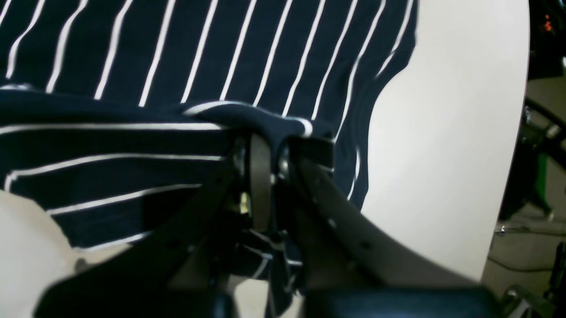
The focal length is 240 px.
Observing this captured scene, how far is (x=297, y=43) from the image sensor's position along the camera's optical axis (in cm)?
18.4

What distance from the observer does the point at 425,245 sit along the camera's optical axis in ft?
0.918

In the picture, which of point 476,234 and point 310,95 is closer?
point 310,95

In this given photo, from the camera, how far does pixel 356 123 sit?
0.211 metres

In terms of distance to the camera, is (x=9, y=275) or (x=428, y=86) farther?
(x=428, y=86)

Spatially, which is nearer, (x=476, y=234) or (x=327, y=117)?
(x=327, y=117)

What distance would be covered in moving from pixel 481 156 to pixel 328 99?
23.8 centimetres

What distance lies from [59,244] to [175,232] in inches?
6.38

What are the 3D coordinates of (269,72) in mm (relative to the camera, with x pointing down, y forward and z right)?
(-65, 180, -10)

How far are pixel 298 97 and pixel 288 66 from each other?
2.4 centimetres

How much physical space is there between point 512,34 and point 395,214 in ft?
0.901

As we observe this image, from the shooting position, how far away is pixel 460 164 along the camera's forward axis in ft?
0.946

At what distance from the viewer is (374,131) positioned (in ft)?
0.789

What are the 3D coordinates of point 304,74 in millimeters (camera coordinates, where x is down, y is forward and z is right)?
(-66, 189, 17)

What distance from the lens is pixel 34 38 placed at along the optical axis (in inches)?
5.21

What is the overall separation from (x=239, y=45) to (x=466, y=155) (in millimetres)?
289

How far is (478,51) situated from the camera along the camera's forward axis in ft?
0.918

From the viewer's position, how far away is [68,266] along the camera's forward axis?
16.3 cm

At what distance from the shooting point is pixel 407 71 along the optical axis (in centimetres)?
24.7

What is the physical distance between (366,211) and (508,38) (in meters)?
0.285

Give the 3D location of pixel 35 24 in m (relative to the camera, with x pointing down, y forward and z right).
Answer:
(-0.075, 0.132, -0.138)
